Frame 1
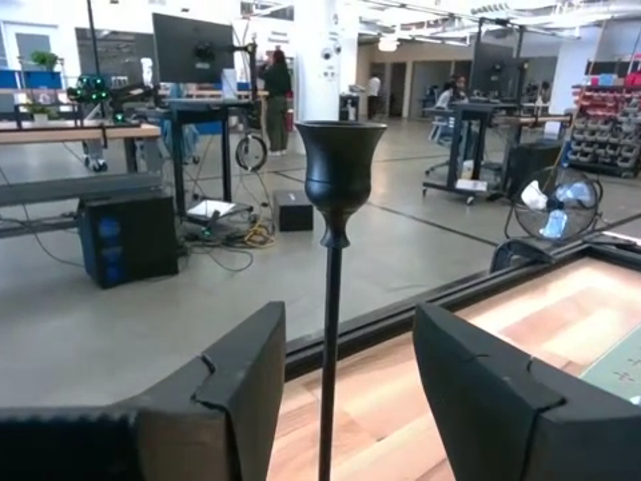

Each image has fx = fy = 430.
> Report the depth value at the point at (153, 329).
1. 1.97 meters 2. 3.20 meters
1
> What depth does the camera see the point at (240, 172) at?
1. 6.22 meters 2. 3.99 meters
2
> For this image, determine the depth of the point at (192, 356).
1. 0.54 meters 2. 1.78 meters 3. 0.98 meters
2
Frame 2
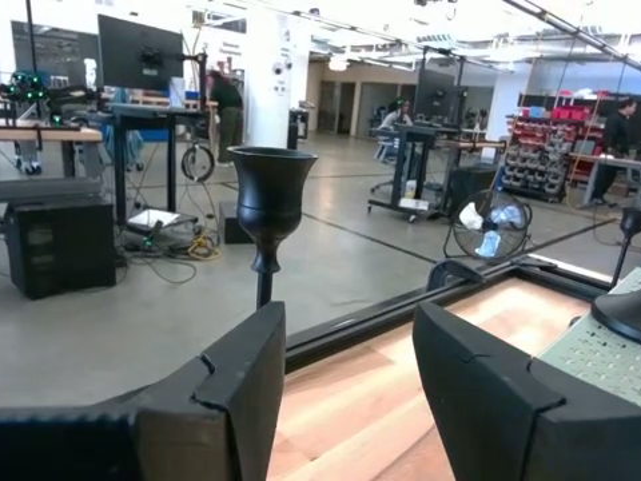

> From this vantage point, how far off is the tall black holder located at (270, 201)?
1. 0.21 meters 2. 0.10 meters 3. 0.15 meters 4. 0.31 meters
3
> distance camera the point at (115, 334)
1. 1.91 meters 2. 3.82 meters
1
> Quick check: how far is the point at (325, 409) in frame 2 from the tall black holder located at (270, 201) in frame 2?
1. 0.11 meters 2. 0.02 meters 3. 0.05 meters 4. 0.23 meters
4
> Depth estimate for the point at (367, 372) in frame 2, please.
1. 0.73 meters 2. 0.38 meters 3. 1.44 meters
2
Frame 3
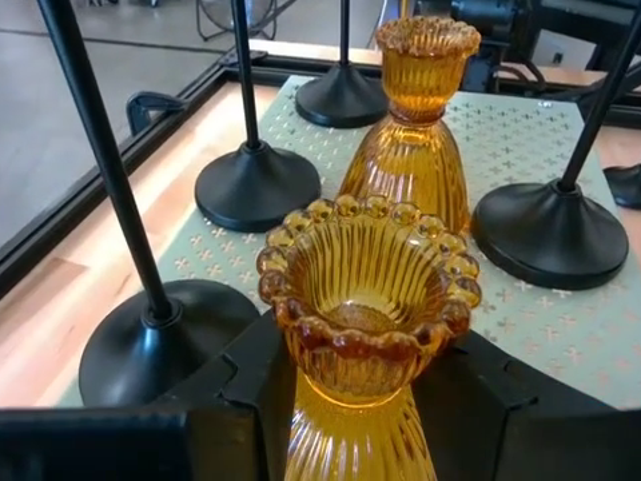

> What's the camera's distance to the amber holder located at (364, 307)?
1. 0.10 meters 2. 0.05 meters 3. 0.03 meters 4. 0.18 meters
1
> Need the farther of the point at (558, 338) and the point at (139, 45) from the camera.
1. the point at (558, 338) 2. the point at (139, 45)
2
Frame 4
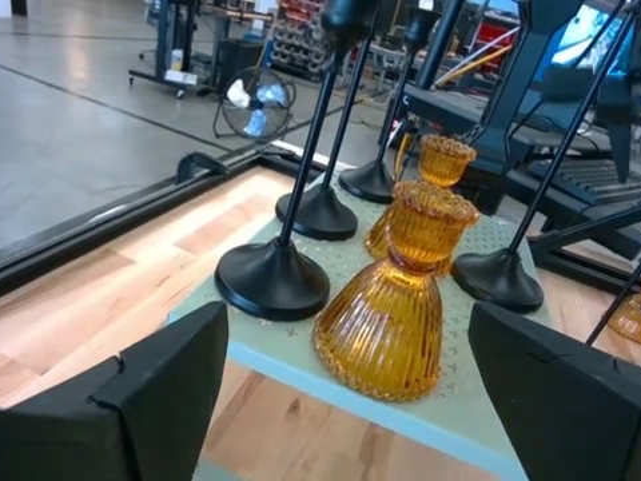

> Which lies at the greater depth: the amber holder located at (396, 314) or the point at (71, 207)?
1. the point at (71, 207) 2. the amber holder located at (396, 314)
1
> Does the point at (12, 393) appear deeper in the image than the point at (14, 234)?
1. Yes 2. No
2
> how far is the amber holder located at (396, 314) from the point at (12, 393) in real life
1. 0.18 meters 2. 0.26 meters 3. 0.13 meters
2
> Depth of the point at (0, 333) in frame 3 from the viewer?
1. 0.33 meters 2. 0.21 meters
1
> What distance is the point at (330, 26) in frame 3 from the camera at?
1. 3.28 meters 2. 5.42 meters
1
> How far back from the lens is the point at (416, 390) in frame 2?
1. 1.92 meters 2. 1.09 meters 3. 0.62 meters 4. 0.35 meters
4
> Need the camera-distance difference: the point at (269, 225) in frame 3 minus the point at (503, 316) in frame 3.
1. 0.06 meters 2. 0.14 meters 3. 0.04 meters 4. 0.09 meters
3
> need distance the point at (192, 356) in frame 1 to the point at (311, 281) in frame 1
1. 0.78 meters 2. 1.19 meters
1
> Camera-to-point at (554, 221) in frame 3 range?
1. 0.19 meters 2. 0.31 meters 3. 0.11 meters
1
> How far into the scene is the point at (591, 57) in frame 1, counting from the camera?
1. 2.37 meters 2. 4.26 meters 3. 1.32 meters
2
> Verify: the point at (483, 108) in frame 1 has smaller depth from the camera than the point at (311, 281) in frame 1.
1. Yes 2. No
2
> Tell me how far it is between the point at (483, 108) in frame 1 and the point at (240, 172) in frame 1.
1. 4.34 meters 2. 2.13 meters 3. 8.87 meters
2
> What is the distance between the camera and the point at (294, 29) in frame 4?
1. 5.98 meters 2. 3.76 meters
2
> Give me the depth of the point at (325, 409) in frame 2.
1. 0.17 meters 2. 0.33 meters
2
